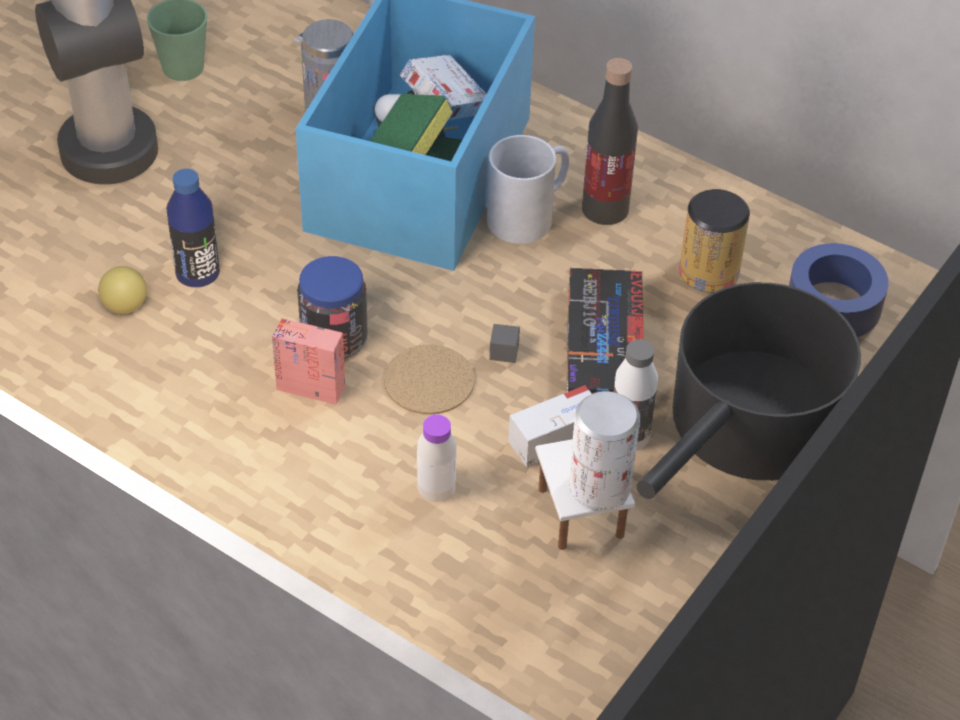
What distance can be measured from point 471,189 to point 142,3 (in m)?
0.655

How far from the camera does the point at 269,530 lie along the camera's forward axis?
205.4 cm

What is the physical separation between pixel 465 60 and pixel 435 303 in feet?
1.212

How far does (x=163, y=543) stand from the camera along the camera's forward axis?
168.3 cm

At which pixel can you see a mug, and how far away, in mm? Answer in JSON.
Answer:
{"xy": [523, 187], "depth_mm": 2284}

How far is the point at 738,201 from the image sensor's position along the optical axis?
2255mm

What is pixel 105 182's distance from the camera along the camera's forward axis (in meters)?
2.402

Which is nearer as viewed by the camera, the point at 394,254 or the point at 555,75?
the point at 394,254

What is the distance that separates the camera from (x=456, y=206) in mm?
2246

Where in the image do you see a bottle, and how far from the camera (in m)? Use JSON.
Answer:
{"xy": [639, 384], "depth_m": 2.058}

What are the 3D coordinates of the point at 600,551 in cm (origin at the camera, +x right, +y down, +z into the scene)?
(13.0, 20.6, 204.5)

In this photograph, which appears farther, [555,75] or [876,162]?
[555,75]

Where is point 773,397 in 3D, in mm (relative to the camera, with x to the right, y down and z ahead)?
(339, 43, 2191)

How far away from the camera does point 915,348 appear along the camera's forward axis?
7.047ft

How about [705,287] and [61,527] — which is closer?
[61,527]

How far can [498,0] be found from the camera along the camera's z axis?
294.3 cm

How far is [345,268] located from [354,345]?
9.4cm

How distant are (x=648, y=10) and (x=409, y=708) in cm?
145.5

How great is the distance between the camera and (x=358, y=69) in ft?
7.809
